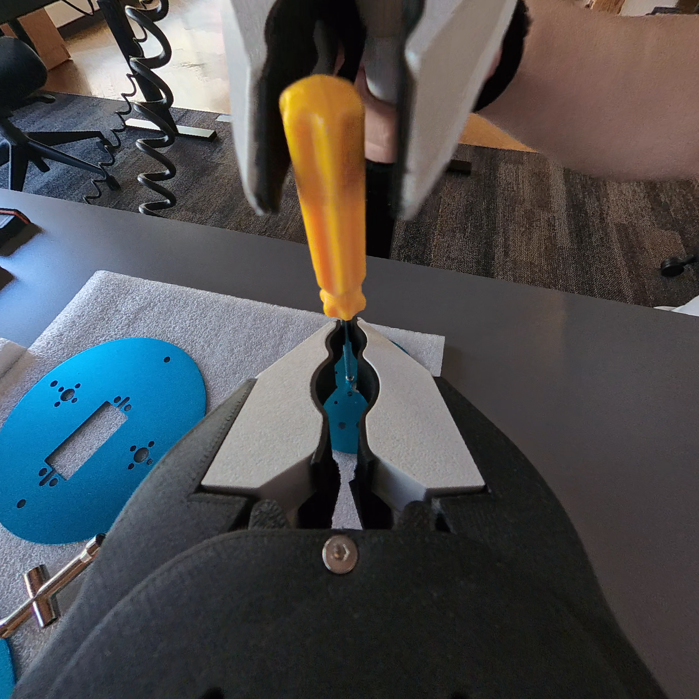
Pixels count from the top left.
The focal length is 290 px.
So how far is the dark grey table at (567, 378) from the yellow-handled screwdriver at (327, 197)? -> About 0.195 meters.
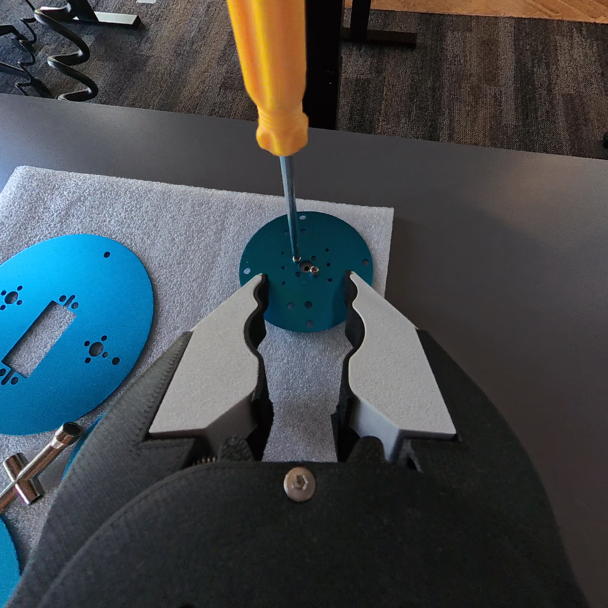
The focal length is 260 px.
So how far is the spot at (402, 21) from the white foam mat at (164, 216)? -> About 1.874 meters.
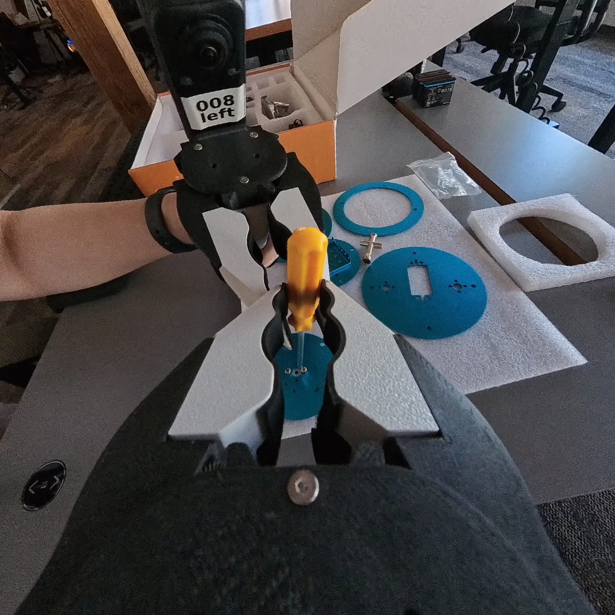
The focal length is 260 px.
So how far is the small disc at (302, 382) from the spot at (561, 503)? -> About 0.915 meters.
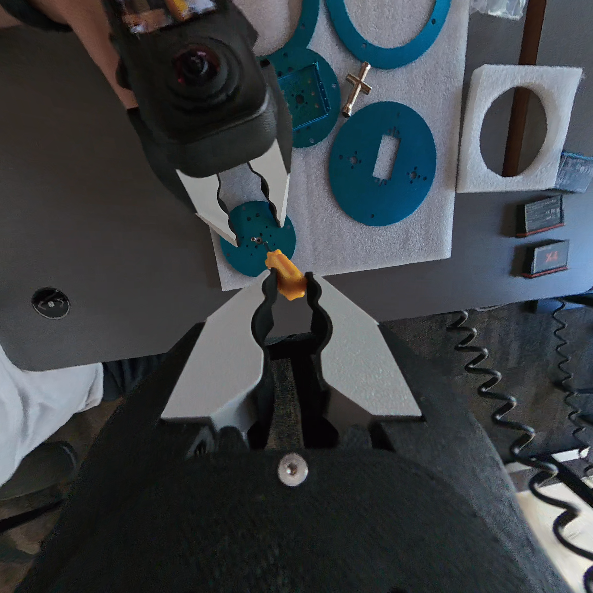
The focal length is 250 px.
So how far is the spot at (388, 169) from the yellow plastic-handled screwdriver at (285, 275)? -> About 0.207 meters.
